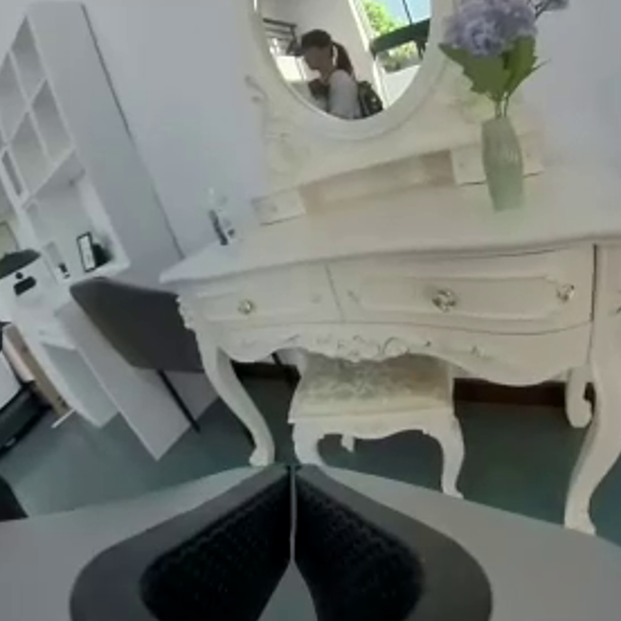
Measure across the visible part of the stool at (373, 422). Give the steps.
Actual size ≈ 36.4 cm
Edges: (288, 419), (457, 426)
Size in pixels = √((457 − 288)² + (426 − 419)²) = 169 px
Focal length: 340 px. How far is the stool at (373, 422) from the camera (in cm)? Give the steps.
Distance = focal length × actual size / size in pixels = 340 × 36.4 / 169 = 73.2 cm
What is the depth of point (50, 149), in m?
1.20
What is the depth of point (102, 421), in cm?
167.9
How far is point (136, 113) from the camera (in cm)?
116.3
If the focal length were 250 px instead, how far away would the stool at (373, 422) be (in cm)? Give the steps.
Distance = focal length × actual size / size in pixels = 250 × 36.4 / 169 = 53.8 cm
